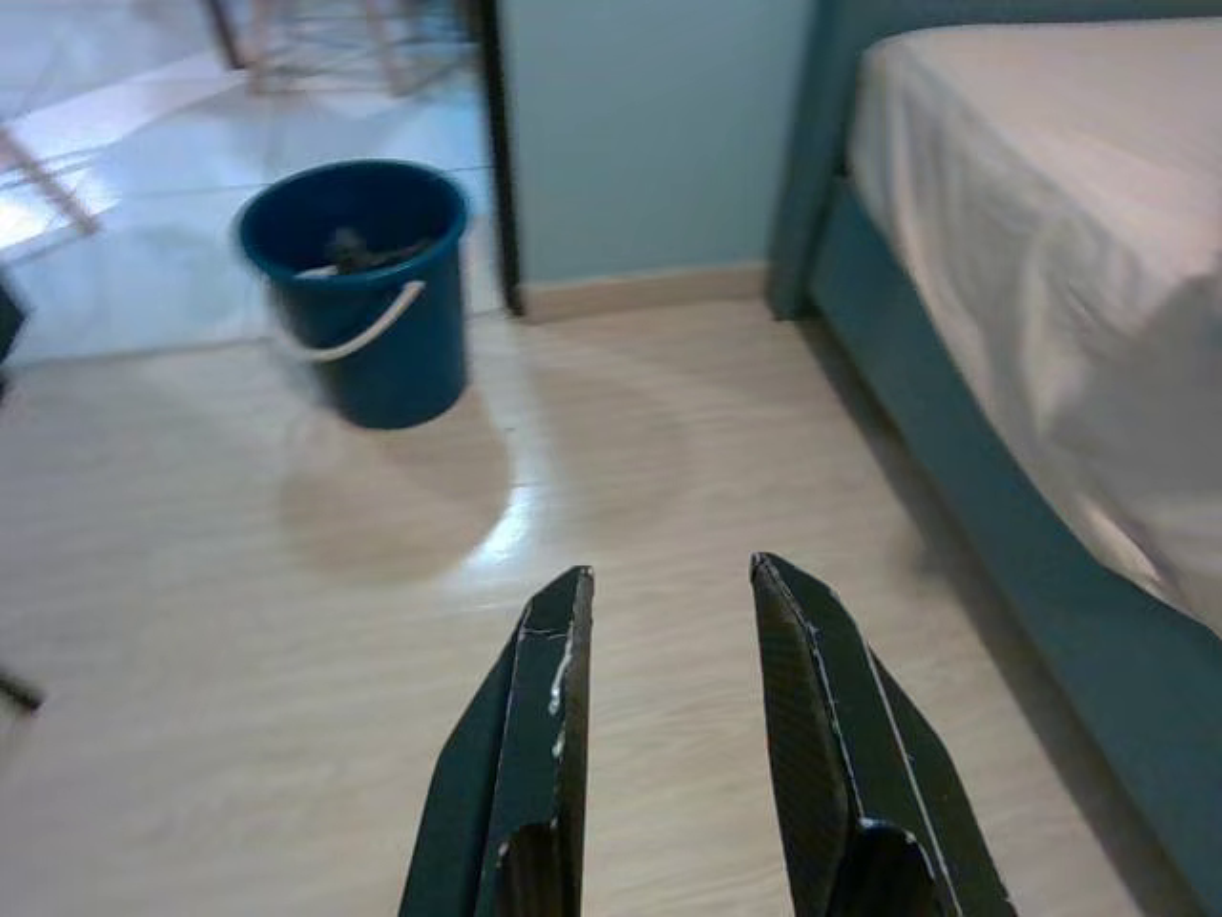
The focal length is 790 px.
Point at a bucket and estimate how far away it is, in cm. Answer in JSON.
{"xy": [379, 333], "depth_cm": 92.0}
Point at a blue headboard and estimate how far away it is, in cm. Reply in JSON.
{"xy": [808, 172], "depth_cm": 105.6}
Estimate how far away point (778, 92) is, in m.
1.033
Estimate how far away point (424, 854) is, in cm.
6.8
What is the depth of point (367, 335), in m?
0.900
